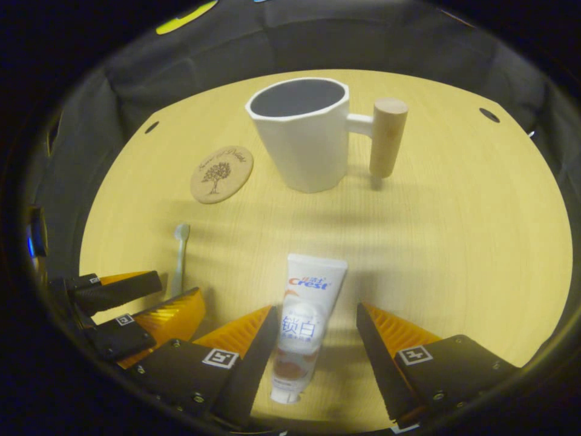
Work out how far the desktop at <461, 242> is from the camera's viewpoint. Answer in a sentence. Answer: From where the picture was taken, the desktop at <461, 242> is about 0.133 metres away.
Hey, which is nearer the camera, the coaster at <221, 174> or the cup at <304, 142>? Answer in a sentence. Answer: Of the coaster at <221, 174> and the cup at <304, 142>, the camera is closer to the cup.
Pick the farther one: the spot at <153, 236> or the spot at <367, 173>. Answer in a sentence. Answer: Comparing the spot at <367, 173> and the spot at <153, 236>, the more distant object is the spot at <153, 236>.
